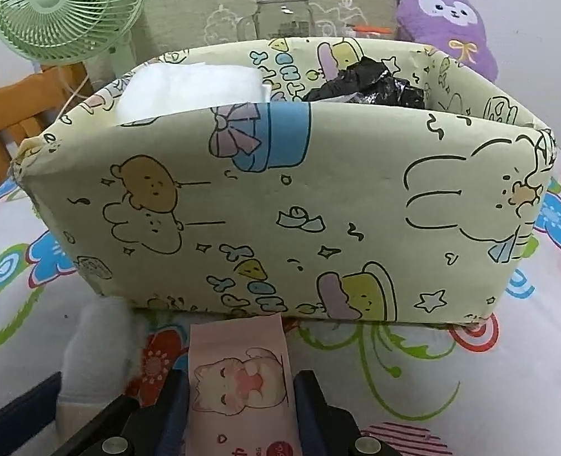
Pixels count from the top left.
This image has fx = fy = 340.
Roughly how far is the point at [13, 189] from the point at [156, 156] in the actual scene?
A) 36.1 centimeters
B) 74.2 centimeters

A)

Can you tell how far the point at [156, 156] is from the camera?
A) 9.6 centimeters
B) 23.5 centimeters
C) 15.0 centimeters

A)

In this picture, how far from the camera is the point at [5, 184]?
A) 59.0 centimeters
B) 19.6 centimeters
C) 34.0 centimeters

C)

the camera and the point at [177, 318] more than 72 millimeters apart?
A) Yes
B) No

A)

